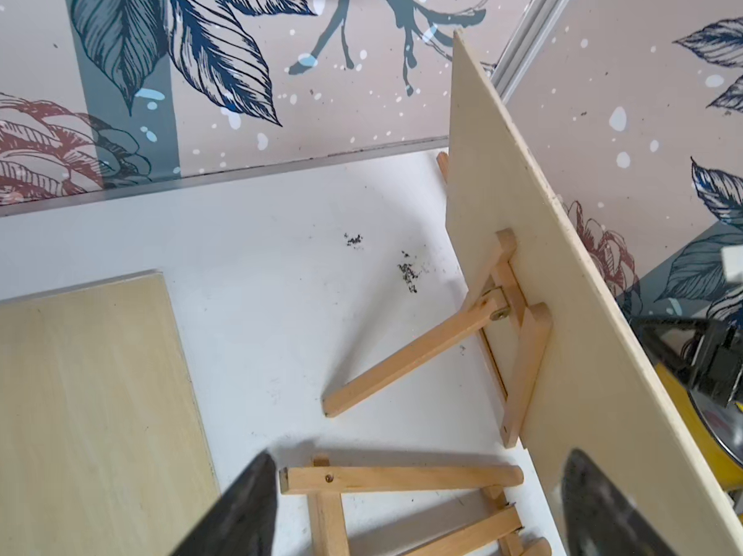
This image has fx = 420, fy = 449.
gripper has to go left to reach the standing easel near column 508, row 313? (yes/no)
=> no
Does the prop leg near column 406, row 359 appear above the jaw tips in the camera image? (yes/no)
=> yes
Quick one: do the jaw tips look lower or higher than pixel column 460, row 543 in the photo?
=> higher
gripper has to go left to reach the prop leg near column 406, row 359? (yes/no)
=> yes
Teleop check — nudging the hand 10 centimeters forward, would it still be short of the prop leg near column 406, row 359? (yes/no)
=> yes
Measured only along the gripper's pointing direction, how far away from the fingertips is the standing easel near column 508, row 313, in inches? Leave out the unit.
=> 9
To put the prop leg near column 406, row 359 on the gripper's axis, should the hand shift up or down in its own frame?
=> down
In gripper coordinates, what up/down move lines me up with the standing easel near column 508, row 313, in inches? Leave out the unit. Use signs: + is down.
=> 5
